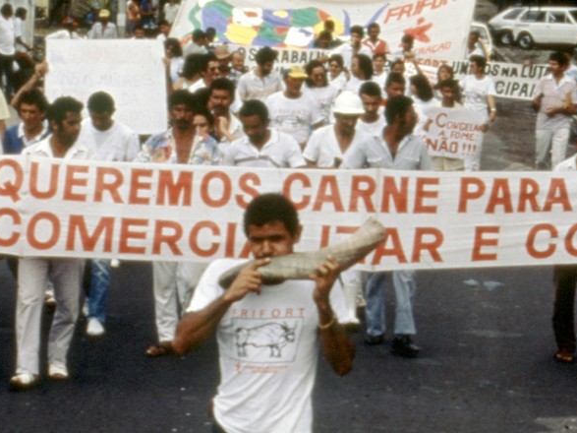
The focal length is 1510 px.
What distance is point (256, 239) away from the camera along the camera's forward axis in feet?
17.2

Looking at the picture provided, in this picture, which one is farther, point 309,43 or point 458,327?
point 309,43

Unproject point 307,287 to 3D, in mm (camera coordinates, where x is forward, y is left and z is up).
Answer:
(5330, -66, -252)

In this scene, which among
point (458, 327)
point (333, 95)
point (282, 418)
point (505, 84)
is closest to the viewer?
point (282, 418)

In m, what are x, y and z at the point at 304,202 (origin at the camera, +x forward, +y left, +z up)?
(9.13, -0.10, 0.09)

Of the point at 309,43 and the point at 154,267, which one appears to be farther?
the point at 309,43

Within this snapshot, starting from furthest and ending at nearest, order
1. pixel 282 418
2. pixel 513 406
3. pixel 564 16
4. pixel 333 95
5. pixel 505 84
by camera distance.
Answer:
pixel 564 16, pixel 505 84, pixel 333 95, pixel 513 406, pixel 282 418

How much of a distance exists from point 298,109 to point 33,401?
5.76 m

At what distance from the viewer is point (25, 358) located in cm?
876

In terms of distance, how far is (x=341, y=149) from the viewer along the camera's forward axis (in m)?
10.9

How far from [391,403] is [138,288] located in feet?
12.3

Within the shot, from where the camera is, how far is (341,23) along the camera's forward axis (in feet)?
73.2

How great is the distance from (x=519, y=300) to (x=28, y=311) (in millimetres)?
4481

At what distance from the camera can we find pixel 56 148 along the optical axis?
30.0 ft

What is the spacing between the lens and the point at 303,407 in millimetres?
5287

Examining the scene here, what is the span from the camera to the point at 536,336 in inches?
414

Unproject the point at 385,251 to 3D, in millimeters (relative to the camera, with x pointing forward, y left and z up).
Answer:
(9074, -586, -210)

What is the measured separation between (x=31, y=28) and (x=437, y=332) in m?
26.1

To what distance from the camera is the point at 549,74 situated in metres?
16.9

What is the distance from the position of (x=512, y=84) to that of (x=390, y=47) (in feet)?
6.31

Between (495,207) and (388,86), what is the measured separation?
5194 mm

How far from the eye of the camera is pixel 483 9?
64.1 metres

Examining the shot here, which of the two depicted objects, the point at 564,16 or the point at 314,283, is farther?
the point at 564,16
